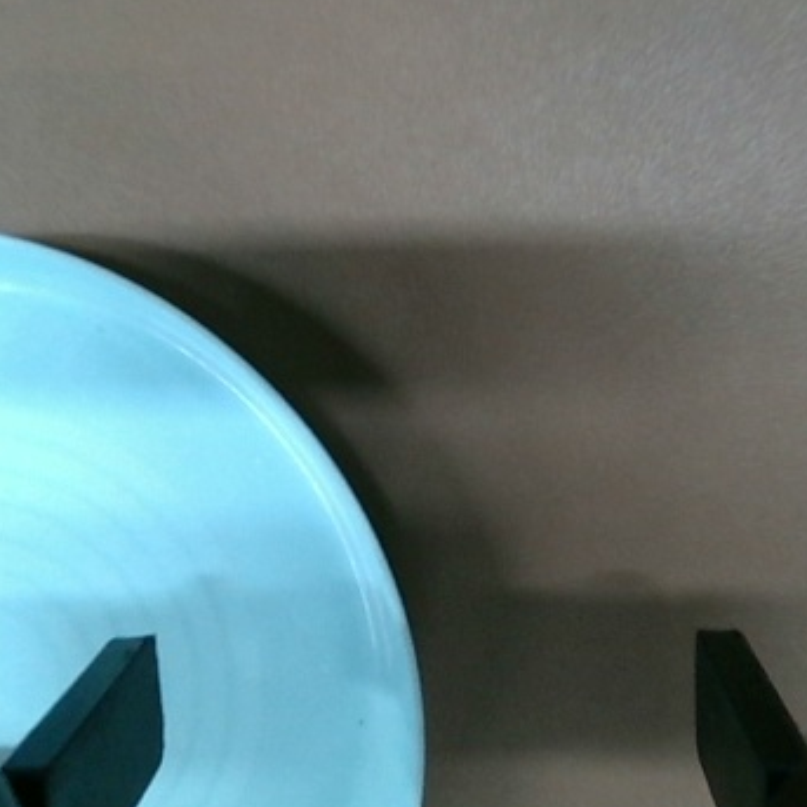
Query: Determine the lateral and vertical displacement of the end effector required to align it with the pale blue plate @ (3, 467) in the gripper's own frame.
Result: In the gripper's frame, pointing the fingers straight at the pale blue plate @ (3, 467) calls for a shift of 3.4 inches to the left and 1.1 inches up.
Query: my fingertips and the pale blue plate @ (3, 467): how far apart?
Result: The fingertips are 3.6 inches from the pale blue plate.
